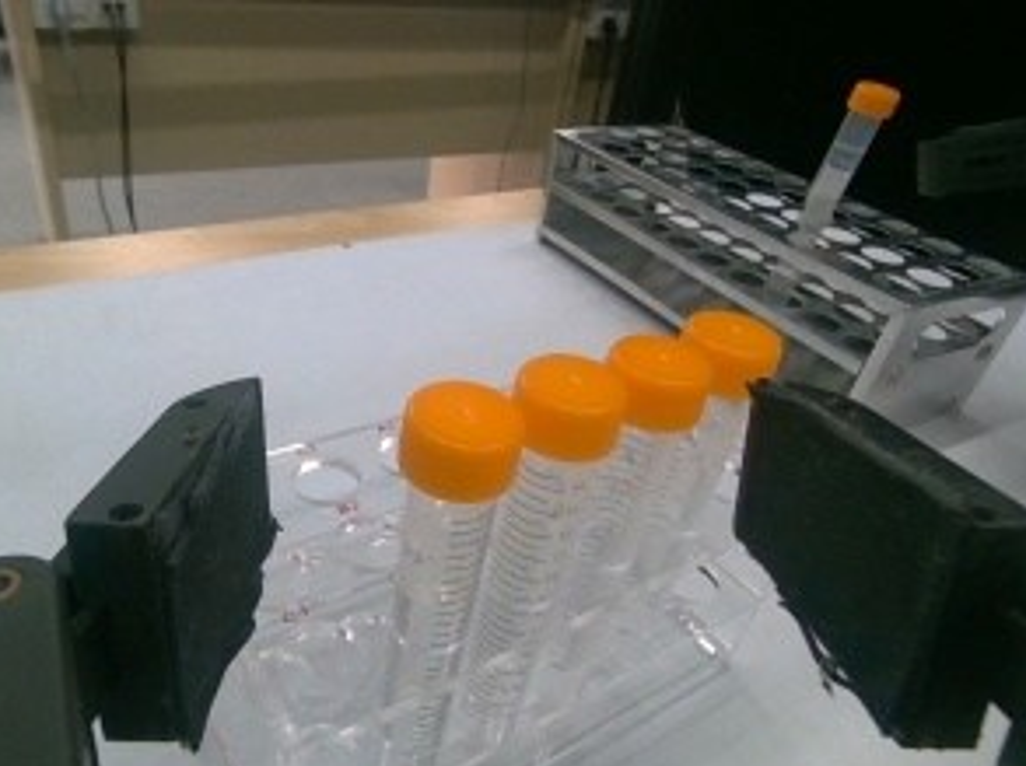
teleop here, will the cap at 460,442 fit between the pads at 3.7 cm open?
yes
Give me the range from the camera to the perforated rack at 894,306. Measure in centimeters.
about 30.4 cm
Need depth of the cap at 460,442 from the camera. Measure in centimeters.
about 12.2 cm
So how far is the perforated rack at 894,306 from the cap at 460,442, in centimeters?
about 26.3 cm
